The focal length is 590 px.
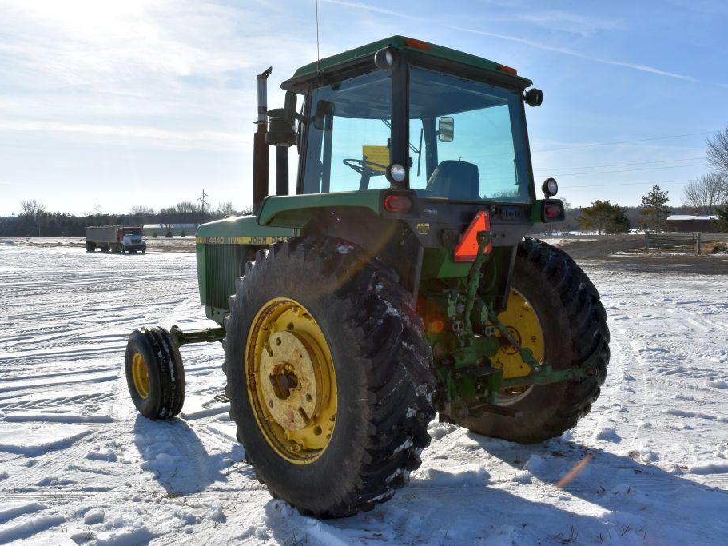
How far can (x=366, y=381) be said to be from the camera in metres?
2.54

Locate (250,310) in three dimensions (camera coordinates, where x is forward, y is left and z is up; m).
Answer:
(3.17, 0.61, -0.20)

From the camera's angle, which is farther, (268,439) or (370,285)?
(268,439)

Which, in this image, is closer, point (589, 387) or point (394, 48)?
point (394, 48)

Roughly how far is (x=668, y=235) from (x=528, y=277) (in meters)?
28.3

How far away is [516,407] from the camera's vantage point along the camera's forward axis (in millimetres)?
3875

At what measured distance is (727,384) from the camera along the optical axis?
5.15 metres

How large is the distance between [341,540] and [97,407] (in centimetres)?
297

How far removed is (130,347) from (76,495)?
1649mm

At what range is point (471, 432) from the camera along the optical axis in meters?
4.15

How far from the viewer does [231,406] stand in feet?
10.7

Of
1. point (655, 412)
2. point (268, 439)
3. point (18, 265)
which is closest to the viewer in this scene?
point (268, 439)

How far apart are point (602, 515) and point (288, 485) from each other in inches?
60.7

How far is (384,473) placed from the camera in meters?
2.60

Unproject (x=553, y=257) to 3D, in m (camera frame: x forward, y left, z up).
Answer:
(3.82, -1.21, 0.10)

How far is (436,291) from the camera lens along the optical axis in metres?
3.45

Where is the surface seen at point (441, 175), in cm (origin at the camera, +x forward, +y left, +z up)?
(329, -43, 54)

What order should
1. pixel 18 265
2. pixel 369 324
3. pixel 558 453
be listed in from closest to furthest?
1. pixel 369 324
2. pixel 558 453
3. pixel 18 265

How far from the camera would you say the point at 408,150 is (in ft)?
9.91

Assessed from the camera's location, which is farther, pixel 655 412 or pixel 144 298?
pixel 144 298

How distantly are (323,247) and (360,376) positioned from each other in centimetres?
63

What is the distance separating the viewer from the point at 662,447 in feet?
12.4

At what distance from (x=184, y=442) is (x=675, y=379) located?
13.9 feet
